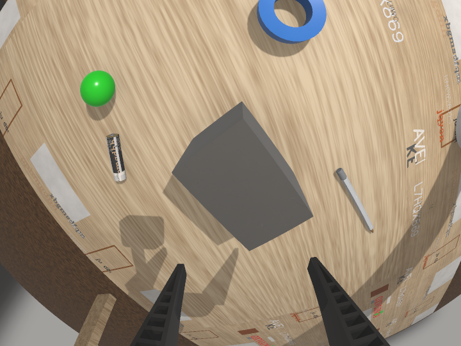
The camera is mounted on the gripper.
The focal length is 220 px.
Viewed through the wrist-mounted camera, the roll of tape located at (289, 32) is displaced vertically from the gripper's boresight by 14.6 centimetres up.
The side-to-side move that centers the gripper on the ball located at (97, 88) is 12.4 centimetres left.
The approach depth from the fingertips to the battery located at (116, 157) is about 10.6 centimetres.
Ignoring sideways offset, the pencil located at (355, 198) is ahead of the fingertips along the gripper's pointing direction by 9.9 centimetres.
